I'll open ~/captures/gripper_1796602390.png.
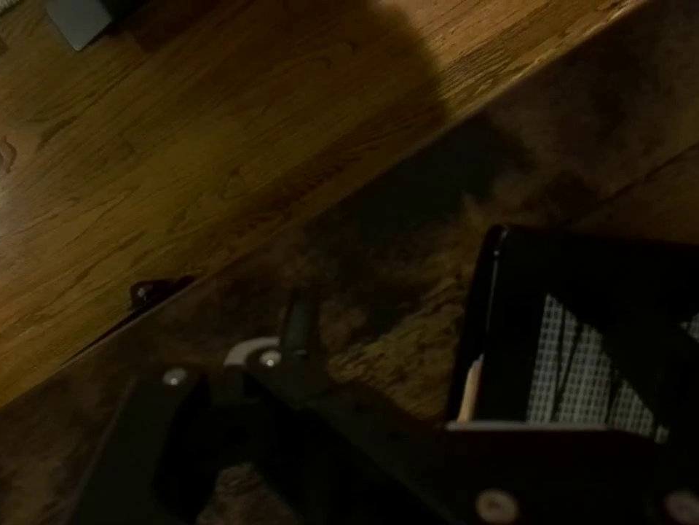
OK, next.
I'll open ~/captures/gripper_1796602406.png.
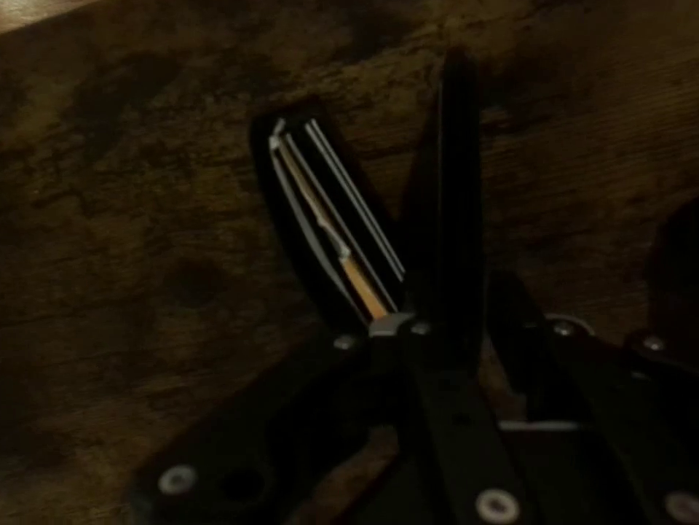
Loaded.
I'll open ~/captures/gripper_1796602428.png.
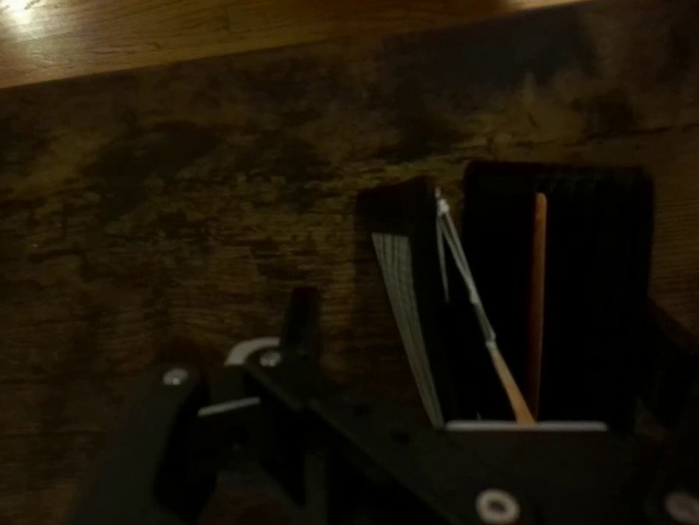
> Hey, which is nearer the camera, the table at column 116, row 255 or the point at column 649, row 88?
The point at column 649, row 88.
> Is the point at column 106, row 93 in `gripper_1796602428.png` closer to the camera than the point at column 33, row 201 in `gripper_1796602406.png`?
Yes.
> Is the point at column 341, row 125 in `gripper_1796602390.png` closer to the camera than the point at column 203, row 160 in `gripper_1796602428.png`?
No.
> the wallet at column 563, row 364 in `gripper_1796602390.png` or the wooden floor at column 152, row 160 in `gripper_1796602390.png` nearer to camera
The wallet.
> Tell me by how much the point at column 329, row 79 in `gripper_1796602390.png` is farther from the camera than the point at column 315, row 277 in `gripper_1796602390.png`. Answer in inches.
28.4 inches.
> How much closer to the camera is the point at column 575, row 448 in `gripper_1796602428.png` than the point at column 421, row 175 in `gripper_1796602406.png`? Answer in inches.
5.8 inches.
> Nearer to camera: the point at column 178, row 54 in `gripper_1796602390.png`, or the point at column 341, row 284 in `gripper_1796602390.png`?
The point at column 341, row 284 in `gripper_1796602390.png`.
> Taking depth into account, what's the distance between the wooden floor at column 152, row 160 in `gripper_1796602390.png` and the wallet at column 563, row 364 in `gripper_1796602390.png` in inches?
35.7 inches.
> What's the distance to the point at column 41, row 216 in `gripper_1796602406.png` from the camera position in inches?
10.5 inches.
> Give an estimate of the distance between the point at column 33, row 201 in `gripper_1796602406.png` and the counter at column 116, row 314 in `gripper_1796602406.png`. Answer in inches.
2.7 inches.
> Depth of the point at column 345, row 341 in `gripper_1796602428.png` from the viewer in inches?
9.3 inches.
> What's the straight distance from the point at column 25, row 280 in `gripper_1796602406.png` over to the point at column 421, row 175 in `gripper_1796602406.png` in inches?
8.2 inches.
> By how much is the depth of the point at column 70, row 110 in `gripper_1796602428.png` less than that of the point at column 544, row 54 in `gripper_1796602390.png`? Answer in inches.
26.3 inches.
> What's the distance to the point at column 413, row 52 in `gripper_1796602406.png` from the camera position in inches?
8.6 inches.
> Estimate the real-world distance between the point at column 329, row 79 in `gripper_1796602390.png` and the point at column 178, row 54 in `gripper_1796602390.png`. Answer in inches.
10.1 inches.
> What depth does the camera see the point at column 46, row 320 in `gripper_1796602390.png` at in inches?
39.7 inches.
